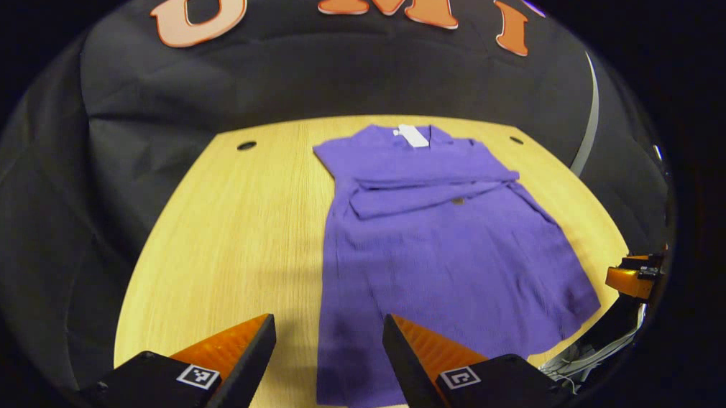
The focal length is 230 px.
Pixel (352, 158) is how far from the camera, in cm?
Close to 48.1 cm.
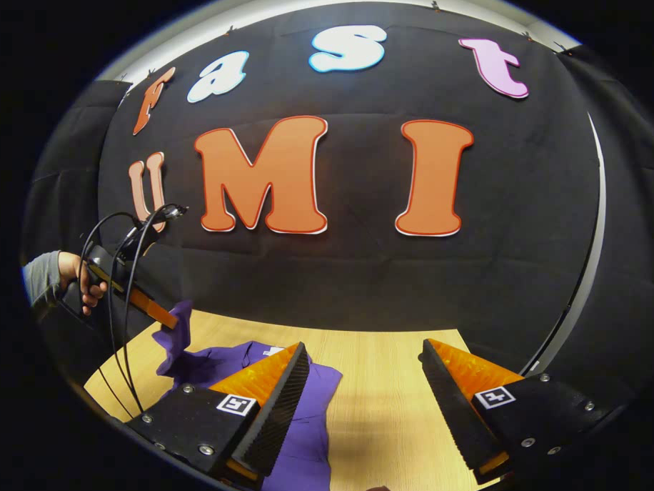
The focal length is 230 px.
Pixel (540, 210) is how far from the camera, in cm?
Close to 40.1 cm.
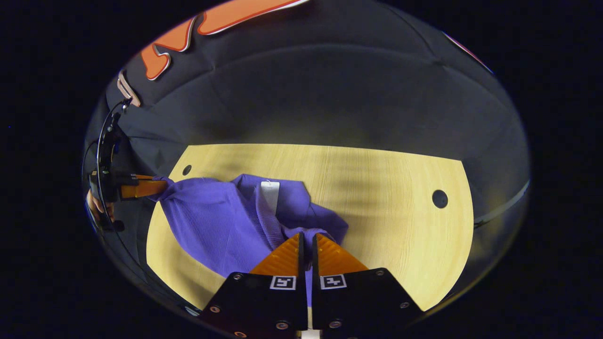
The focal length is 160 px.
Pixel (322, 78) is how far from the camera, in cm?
Close to 17.2 cm.
